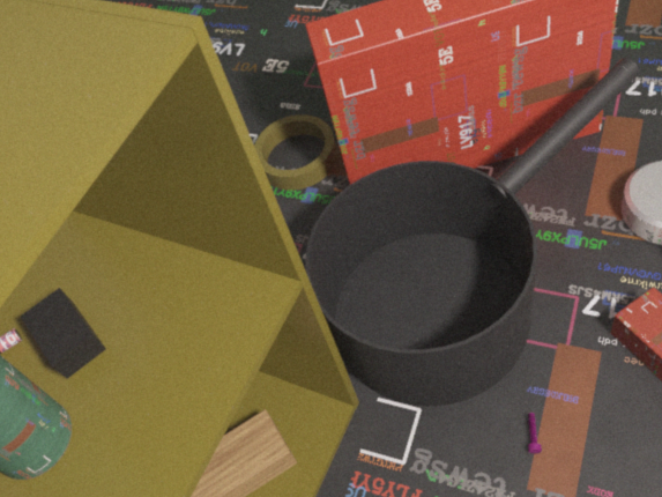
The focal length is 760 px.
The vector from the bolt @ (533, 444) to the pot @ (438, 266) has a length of 8.1 in.
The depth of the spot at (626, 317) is 26.4 in.
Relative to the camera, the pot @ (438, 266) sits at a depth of 30.5 in.
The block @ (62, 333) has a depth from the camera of 20.2 in.
